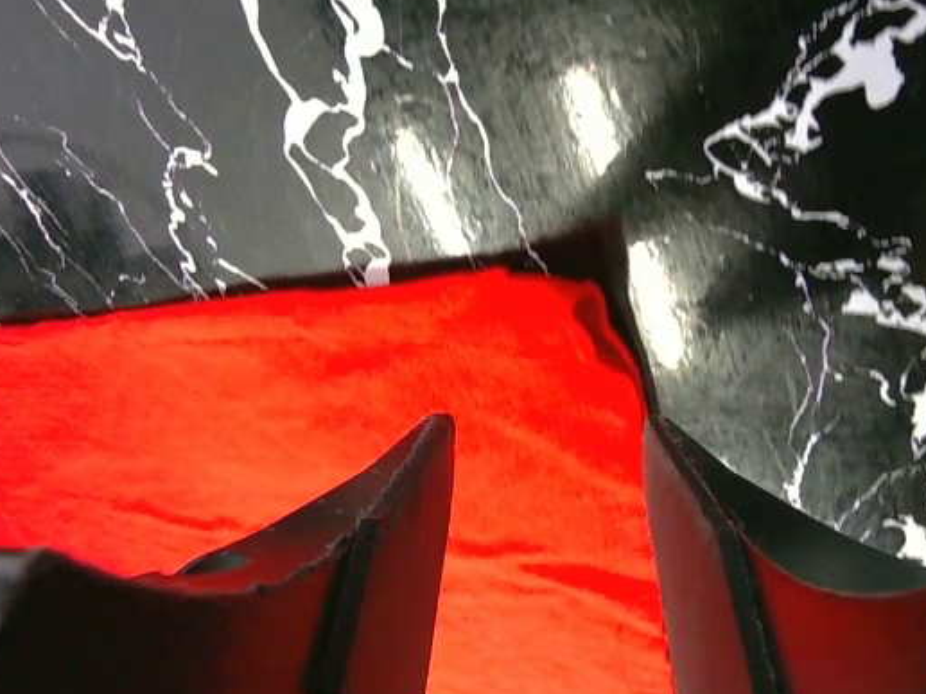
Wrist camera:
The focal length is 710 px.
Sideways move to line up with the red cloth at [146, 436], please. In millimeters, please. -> 168 mm to the left
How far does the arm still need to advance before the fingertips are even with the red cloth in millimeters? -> around 75 mm
